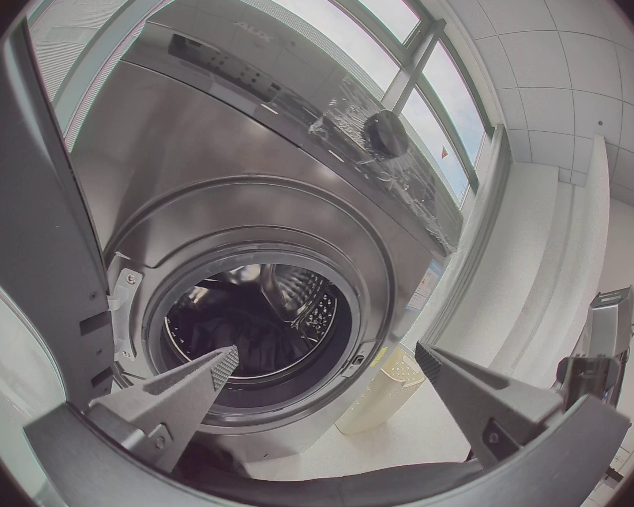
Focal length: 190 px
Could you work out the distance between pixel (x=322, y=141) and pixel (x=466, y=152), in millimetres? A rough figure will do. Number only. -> 2103
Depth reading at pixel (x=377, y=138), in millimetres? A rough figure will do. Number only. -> 190
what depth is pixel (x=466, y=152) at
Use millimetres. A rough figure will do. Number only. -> 1408
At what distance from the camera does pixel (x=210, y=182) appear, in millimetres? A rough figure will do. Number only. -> 155
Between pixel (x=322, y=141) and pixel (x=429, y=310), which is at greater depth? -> pixel (x=429, y=310)
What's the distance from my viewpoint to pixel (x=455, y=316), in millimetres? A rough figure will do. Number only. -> 1814
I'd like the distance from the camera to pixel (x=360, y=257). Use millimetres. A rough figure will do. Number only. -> 259
